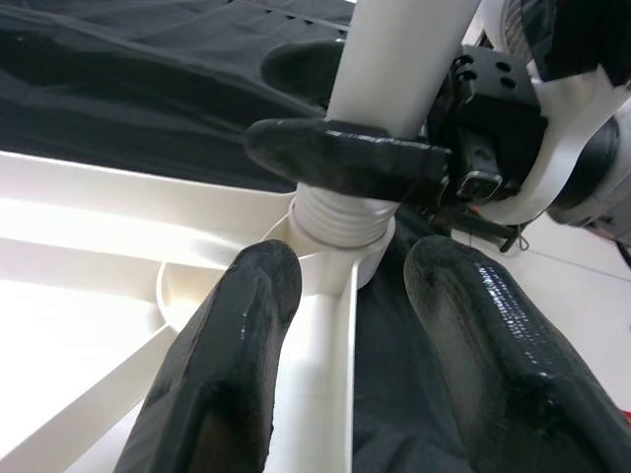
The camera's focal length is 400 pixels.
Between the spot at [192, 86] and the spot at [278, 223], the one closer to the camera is the spot at [278, 223].
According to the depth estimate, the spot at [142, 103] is 0.311 m from the camera.
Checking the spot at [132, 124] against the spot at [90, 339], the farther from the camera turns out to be the spot at [132, 124].
